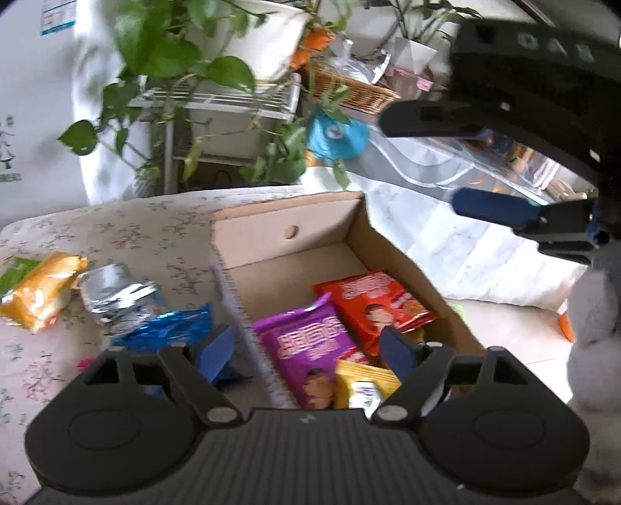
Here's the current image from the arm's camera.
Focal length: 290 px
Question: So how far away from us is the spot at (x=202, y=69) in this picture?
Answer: The camera is 0.26 meters from the spot at (x=202, y=69).

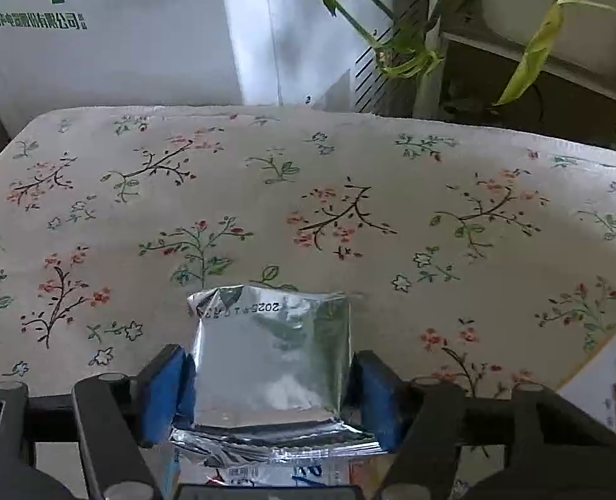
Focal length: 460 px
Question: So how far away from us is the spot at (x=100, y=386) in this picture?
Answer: The camera is 0.09 meters from the spot at (x=100, y=386).

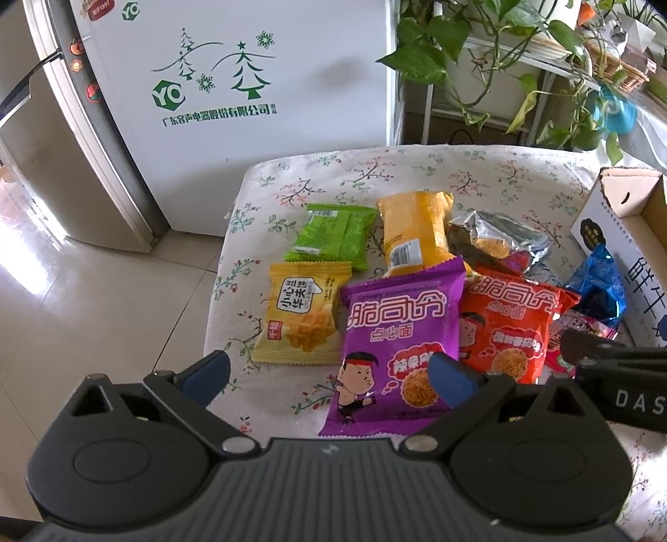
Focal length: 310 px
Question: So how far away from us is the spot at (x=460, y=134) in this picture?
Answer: The camera is 0.73 meters from the spot at (x=460, y=134).

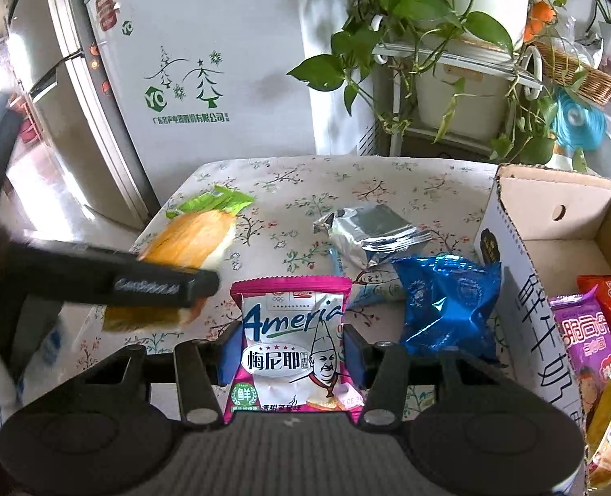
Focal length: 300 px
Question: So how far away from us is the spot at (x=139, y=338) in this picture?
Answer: The camera is 0.22 meters from the spot at (x=139, y=338).

